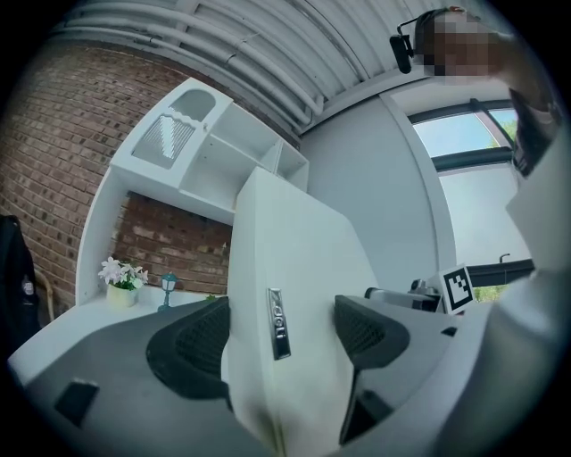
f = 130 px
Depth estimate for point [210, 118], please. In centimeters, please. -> Approximately 52 centimeters
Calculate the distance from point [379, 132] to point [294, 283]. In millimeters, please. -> Approximately 1380 millimeters
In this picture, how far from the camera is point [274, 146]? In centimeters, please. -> Approximately 91 centimeters
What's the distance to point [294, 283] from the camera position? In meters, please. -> Approximately 0.08 meters
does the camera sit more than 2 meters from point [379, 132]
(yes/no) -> No
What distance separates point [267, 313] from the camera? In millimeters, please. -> Approximately 65 millimeters
